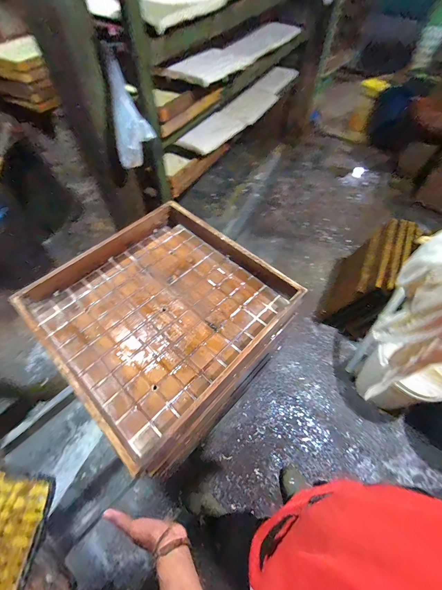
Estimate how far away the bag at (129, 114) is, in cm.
108.8
